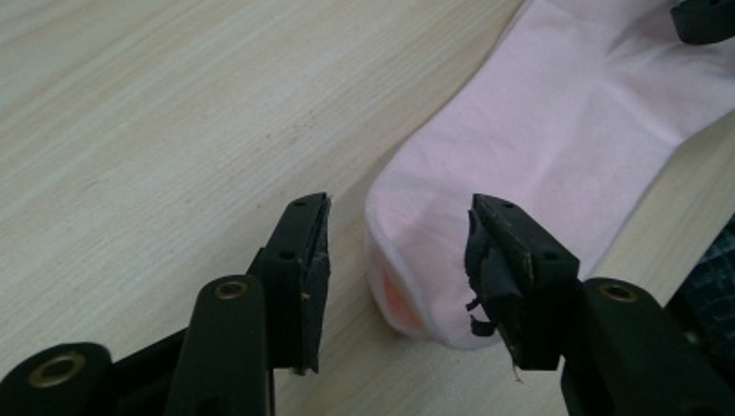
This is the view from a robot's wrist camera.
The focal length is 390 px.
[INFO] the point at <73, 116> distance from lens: 0.150 meters
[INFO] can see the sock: yes
